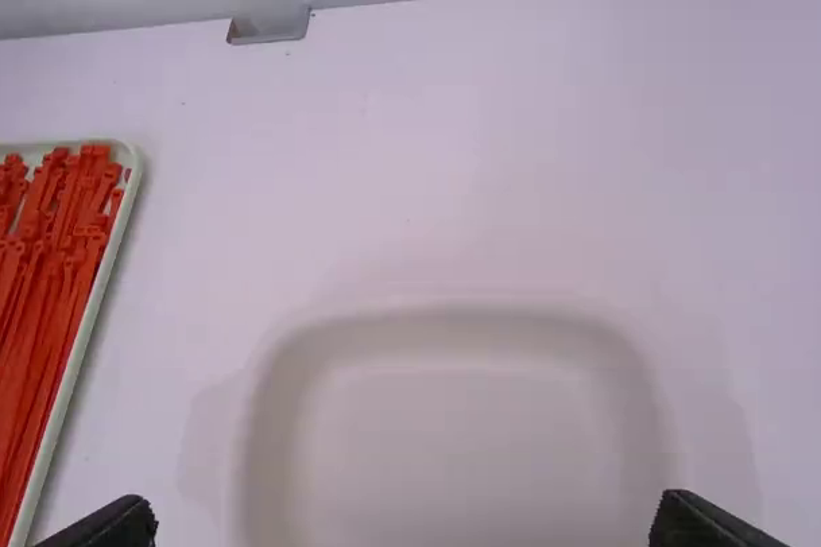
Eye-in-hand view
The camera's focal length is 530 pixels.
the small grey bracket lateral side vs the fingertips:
Left.
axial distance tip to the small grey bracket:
0.400 m.
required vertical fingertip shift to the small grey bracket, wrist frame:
Up 0.109 m.
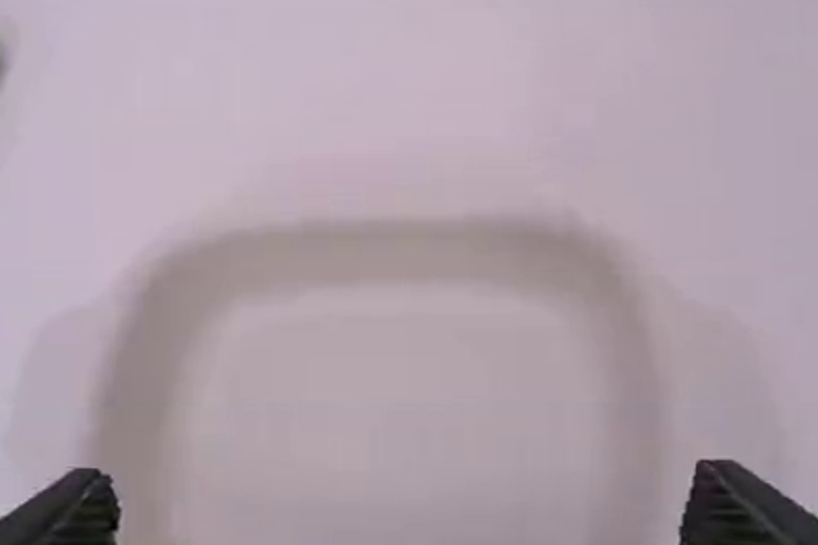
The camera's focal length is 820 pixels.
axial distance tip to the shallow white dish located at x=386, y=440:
0.152 m.
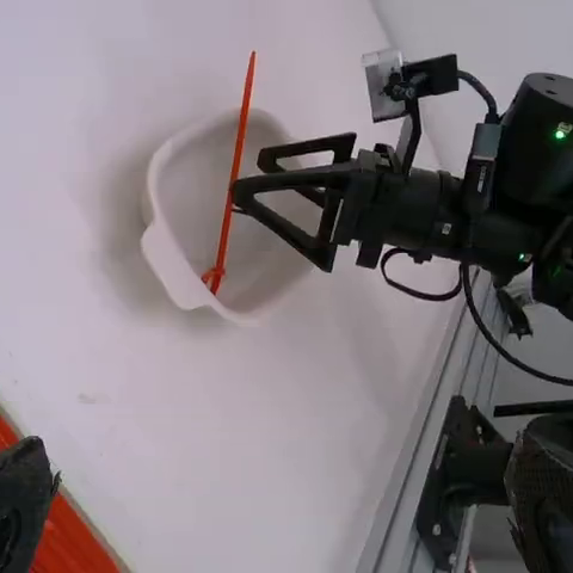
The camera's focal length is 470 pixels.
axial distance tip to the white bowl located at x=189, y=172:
0.308 m.
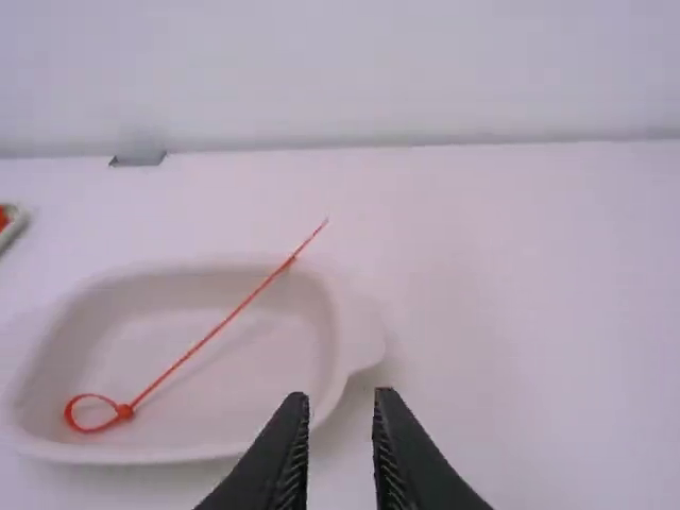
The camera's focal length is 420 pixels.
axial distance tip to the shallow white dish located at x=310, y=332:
0.178 m.
